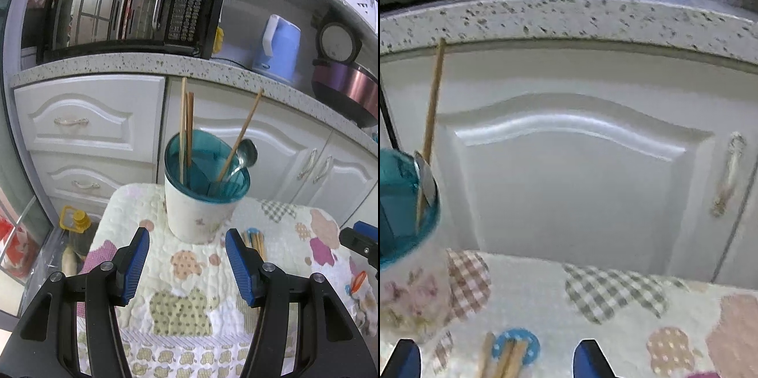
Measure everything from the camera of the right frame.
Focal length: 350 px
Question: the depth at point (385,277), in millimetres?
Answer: about 212mm

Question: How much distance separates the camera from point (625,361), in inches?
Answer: about 10.8in

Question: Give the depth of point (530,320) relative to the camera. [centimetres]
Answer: about 30.3cm

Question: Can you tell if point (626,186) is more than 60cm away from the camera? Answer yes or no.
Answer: no

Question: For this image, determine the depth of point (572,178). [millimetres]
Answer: about 414mm

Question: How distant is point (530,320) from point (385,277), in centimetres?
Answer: about 14.3cm

